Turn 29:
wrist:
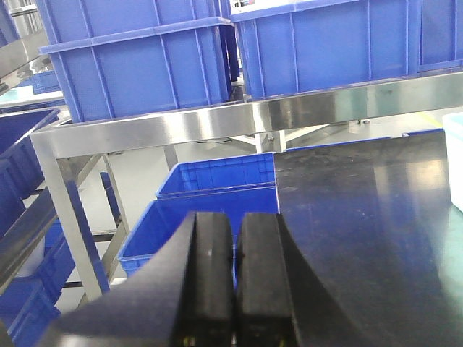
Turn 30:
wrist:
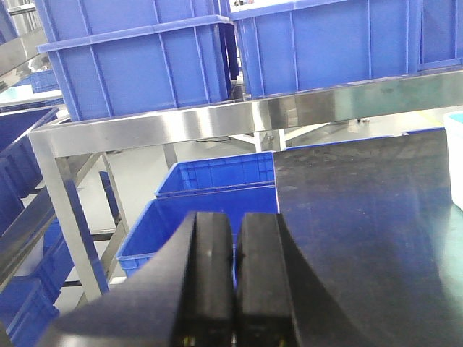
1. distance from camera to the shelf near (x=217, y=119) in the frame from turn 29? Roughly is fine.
0.66 m
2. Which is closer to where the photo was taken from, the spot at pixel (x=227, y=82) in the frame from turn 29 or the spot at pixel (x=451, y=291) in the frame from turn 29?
the spot at pixel (x=451, y=291) in the frame from turn 29
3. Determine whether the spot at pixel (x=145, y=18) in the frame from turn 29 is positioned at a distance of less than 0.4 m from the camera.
no
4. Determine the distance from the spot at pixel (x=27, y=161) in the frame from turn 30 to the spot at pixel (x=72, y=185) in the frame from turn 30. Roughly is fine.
0.52 m
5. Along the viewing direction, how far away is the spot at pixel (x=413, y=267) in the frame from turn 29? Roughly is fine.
0.33 m
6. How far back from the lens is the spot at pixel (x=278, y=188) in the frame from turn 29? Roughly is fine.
0.53 m
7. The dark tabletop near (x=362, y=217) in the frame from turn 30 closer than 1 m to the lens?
yes
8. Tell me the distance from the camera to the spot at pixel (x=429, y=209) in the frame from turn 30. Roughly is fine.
0.42 m
